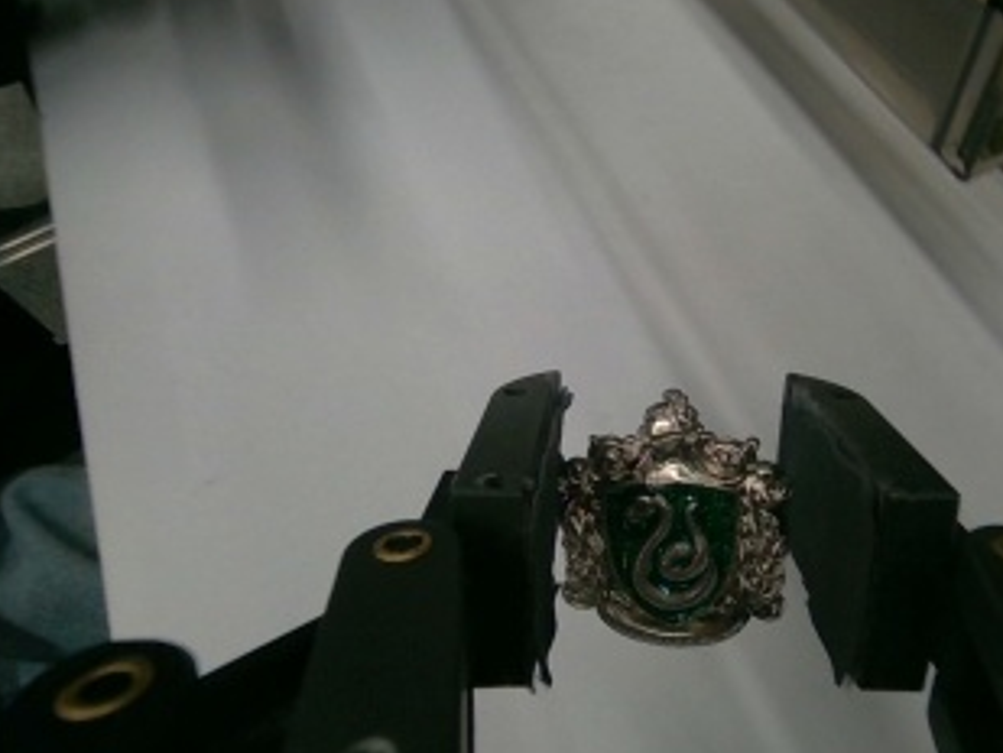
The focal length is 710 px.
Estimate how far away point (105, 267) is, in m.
0.222
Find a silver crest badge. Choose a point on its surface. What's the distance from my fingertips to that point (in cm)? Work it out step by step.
Where the fingertips would meet: pixel (654, 430), depth ≈ 11.2 cm
Silver crest badge: pixel (673, 546), depth ≈ 8.4 cm
Forward = object depth - fingertip depth = 8.4 - 11.2 = -2.8 cm
Right of the fingertips ≈ 0.0 cm
Down from the fingertips ≈ 1.2 cm
Distance = √(forward² + right² + down²) = √((-2.8)² + 0.0² + 1.2²) = 3.0 cm
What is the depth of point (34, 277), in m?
1.120
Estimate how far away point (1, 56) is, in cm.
102.5
